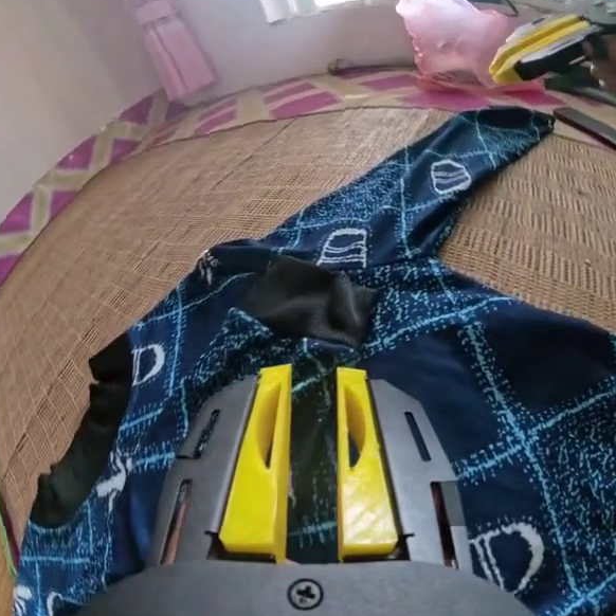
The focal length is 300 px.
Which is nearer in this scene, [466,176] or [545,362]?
[545,362]

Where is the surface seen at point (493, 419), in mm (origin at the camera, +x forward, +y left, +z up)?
(135, -100, -56)

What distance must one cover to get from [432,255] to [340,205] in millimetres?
109

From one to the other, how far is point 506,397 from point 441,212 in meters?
0.177

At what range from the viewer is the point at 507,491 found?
10.9cm

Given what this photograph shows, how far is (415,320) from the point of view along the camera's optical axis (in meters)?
0.180

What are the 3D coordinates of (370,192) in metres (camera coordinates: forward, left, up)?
(0.290, -0.061, 0.117)

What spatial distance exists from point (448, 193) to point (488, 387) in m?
0.199

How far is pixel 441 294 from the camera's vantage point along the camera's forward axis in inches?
7.44

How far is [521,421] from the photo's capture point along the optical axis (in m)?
0.129

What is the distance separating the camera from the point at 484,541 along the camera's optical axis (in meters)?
0.097

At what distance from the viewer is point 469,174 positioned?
28.2 cm

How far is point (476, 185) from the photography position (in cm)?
27.9

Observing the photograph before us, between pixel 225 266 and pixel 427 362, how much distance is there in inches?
7.13

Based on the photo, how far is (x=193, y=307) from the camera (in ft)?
0.812

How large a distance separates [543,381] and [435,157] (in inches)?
10.81

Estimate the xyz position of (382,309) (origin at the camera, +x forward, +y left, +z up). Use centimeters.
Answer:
(19.2, -4.8, 0.0)

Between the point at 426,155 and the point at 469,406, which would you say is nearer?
the point at 469,406

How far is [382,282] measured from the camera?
207 mm

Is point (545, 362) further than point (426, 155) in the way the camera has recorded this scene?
No
